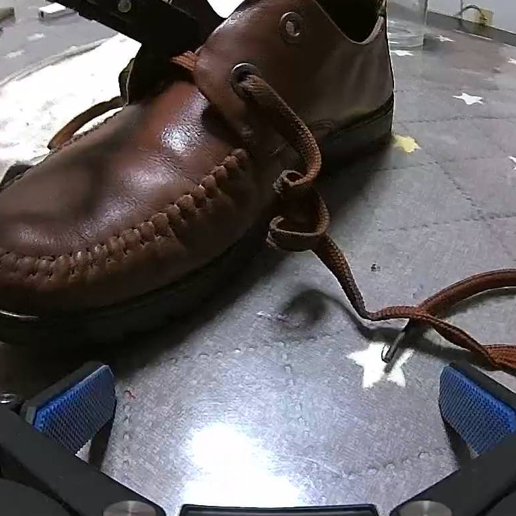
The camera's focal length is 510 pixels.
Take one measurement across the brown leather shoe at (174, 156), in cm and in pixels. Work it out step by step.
Actual size ~ 7.8 cm
Endpoints: (128, 102), (256, 250)
Size in the image = sqrt((256 - 128)**2 + (250 - 102)**2) = 196 px
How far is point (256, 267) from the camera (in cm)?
20.7
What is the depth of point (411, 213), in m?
0.240
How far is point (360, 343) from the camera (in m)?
0.175
